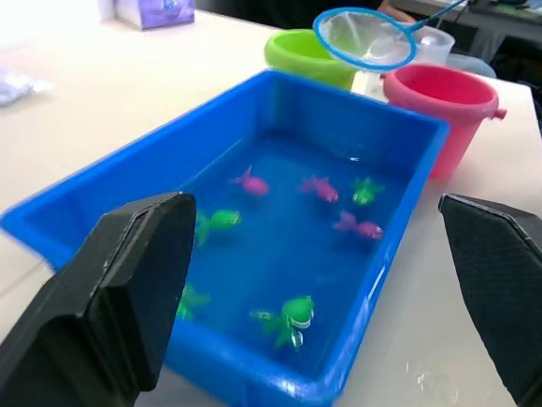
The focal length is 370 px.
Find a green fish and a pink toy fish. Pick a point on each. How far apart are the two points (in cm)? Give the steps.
Green fish: pixel (366, 191), depth ≈ 34.7 cm
Pink toy fish: pixel (324, 191), depth ≈ 34.3 cm
Difference across the image ≈ 4.0 cm
Depth difference = 34.7 − 34.3 = 0.4 cm
Straight-line distance = √(difference across the image² + depth difference²) = √(4.0² + 0.4²) = 4.0 cm
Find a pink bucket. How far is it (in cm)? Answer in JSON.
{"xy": [447, 94], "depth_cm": 40.4}
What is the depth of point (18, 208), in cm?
20.1
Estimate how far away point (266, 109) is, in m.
0.398
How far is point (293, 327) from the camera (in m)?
0.230
